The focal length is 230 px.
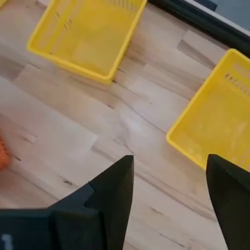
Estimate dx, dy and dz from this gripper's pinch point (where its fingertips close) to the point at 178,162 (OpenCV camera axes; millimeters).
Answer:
(54, 33, 204)

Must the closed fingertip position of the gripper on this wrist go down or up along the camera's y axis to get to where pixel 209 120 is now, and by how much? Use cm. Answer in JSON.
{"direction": "up", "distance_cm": 2.6}

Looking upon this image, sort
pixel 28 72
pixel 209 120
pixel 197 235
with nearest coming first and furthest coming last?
1. pixel 197 235
2. pixel 209 120
3. pixel 28 72

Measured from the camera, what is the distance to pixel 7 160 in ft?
1.01

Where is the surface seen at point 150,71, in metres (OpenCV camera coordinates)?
(0.040, -0.081, 0.343)

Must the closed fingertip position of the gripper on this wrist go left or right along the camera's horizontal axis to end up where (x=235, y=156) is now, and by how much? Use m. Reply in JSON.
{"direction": "right", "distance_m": 0.136}

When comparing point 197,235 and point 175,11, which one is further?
point 175,11

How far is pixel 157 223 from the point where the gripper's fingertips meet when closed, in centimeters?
21.9

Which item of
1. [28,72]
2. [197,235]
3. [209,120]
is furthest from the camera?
[28,72]

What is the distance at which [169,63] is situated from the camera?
1.132 ft

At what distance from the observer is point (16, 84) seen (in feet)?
1.14

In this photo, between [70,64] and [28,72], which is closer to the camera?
[70,64]

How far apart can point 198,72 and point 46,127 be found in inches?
9.42

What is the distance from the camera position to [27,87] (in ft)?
1.13

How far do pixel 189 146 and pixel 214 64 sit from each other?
0.449 feet

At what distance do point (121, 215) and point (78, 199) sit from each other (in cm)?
2.2

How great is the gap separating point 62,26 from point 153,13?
0.481 feet

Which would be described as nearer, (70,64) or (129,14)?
(70,64)

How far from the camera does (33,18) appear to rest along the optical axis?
14.62 inches

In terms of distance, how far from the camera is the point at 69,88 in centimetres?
34.3

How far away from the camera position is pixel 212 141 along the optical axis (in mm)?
315

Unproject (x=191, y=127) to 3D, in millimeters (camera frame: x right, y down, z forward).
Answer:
(97, 4, 320)

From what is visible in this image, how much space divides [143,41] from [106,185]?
1.056 ft

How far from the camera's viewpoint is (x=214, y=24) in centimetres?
34.2

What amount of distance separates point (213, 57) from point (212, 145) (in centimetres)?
14.2

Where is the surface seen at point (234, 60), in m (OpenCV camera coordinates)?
(0.148, -0.088, 0.289)

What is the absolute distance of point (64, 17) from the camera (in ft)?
1.10
